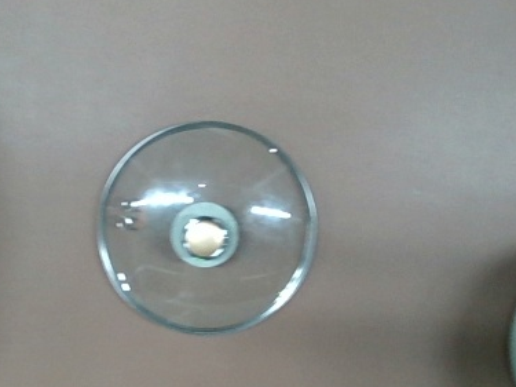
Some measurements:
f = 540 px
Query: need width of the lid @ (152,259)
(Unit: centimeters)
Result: 24.3 centimeters
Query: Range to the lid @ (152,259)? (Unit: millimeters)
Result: 603 millimeters
